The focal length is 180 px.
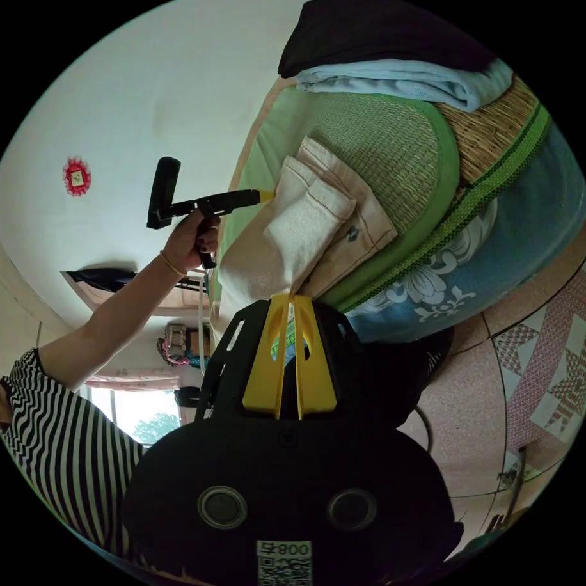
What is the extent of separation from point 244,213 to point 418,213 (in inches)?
29.51

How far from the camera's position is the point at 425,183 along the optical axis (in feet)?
0.403

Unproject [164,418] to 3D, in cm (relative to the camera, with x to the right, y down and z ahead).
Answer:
(-306.6, 294.0, 292.6)

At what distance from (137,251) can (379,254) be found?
225.8 centimetres

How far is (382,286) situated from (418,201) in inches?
3.63

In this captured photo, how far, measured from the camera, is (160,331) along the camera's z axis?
325.5cm

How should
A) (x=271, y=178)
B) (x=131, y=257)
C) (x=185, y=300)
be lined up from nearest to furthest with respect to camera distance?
(x=271, y=178)
(x=131, y=257)
(x=185, y=300)

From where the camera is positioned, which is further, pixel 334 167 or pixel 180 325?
pixel 180 325

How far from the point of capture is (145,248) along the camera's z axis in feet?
4.911

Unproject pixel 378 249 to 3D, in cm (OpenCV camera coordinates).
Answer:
(8.6, -4.4, 16.7)

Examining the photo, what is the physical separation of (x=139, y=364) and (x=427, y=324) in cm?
493.7

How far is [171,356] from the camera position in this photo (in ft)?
9.213

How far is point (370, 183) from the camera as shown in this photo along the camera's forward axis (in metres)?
0.183

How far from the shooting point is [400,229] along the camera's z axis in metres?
0.152

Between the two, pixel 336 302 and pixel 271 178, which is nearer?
pixel 336 302

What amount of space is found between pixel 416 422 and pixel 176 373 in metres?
4.548

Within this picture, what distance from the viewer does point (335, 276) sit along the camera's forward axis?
210 millimetres

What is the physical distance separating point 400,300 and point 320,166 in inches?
9.43

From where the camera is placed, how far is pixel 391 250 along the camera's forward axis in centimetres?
16.0

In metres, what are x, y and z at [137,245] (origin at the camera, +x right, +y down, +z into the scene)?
(-1.633, -0.527, 1.429)

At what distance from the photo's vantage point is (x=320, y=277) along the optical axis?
0.770ft

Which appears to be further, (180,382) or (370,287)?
(180,382)

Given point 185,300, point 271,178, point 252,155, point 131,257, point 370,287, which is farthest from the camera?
point 185,300
